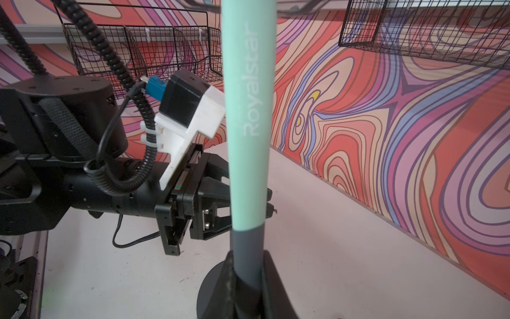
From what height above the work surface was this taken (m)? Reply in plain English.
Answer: The lens's height over the work surface is 0.396 metres.
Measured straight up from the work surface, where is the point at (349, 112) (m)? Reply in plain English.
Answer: Measured up from the work surface, the point at (349, 112) is at 0.214 metres.
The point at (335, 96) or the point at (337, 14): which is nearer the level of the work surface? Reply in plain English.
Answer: The one that's lower is the point at (335, 96).
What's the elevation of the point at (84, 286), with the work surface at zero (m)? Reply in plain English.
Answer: Measured up from the work surface, the point at (84, 286) is at 0.000 metres.
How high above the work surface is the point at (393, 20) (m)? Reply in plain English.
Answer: Measured up from the work surface, the point at (393, 20) is at 0.419 metres.
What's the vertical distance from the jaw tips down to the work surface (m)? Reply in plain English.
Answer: To bring its tips level with the work surface, the hand must descend 0.300 metres.
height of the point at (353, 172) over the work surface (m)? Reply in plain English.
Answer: Measured up from the work surface, the point at (353, 172) is at 0.056 metres.
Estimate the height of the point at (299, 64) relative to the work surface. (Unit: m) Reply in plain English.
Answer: The point at (299, 64) is 0.302 metres above the work surface.
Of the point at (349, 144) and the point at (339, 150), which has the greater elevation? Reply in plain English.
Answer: Of the point at (349, 144) and the point at (339, 150), the point at (349, 144) is higher.
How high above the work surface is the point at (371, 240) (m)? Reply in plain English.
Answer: Measured up from the work surface, the point at (371, 240) is at 0.000 metres.
